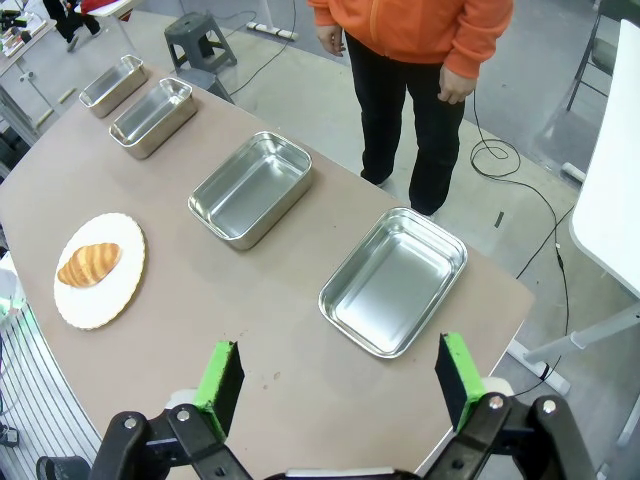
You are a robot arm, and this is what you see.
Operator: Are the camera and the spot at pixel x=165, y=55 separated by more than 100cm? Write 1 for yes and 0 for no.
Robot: 1
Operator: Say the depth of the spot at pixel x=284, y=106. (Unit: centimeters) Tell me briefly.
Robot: In camera coordinates, the spot at pixel x=284, y=106 has a depth of 196.9cm.
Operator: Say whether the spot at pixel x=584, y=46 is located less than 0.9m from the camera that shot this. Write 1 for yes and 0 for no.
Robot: 0
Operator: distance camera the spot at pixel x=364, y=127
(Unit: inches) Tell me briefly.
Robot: The spot at pixel x=364, y=127 has a depth from the camera of 51.0in.
